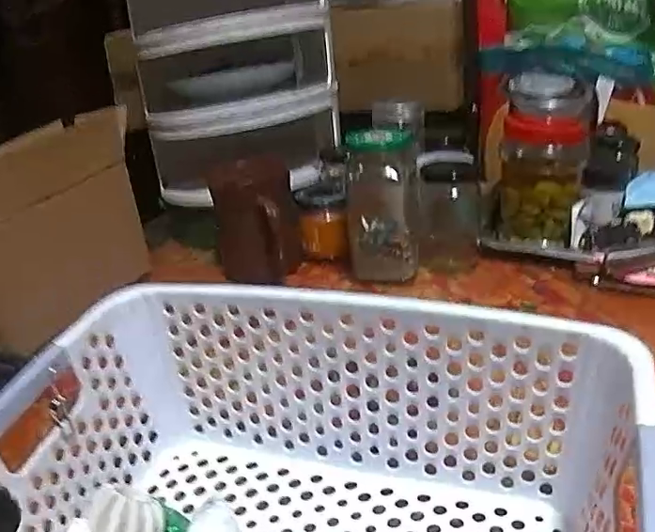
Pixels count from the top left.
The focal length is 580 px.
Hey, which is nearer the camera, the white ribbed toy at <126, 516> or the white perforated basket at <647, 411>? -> the white perforated basket
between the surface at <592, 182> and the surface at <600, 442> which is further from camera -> the surface at <592, 182>
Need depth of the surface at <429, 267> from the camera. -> 58.4 centimeters
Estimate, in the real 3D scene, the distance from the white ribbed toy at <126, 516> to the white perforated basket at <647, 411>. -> 26.3 centimeters
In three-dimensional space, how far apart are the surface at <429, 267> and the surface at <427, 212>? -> 6.0 centimeters
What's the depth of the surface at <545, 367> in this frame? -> 26.8 centimeters
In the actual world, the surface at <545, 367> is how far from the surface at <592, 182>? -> 40.2 centimeters
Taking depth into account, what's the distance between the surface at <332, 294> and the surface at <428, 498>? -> 13.2 centimeters
